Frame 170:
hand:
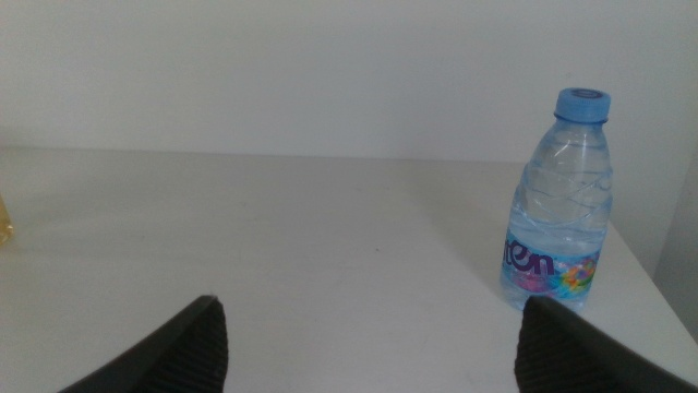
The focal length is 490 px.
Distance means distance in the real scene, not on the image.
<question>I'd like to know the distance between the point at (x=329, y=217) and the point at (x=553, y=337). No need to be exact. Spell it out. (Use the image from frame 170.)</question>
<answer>forty-one centimetres</answer>
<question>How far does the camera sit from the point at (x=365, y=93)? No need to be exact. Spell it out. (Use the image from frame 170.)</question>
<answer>sixty-one centimetres</answer>
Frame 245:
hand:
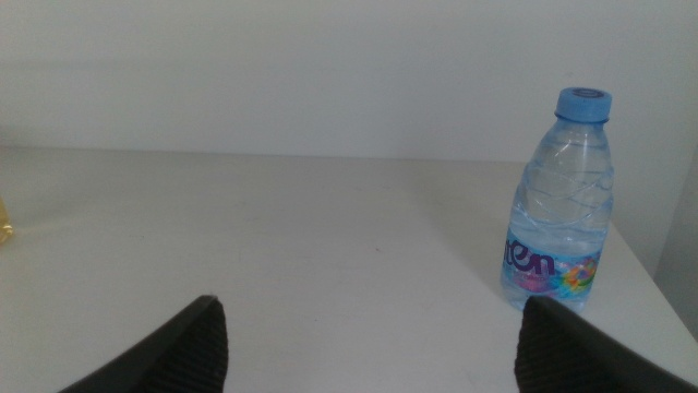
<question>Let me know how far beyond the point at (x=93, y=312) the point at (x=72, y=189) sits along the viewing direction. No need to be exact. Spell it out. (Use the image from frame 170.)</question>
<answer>eighteen centimetres</answer>
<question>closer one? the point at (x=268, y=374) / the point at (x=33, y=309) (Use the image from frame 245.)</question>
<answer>the point at (x=268, y=374)</answer>
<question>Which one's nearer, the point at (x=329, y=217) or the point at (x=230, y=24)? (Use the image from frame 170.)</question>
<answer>the point at (x=329, y=217)</answer>
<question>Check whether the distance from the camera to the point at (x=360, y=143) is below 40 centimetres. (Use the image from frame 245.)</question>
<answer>no</answer>
